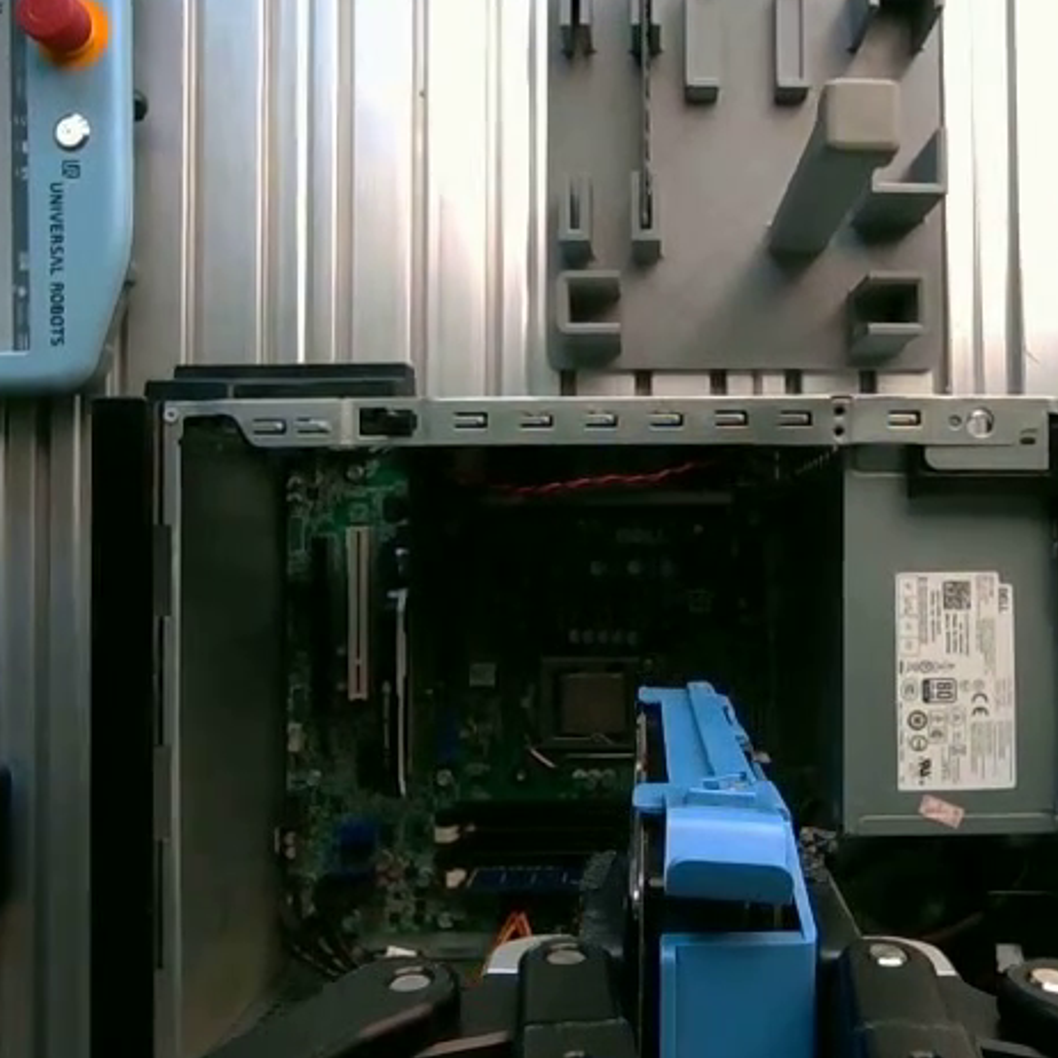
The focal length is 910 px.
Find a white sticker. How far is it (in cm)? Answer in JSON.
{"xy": [951, 660], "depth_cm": 32.2}
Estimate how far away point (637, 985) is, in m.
0.124
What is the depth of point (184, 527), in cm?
31.4
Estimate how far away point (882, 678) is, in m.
0.322
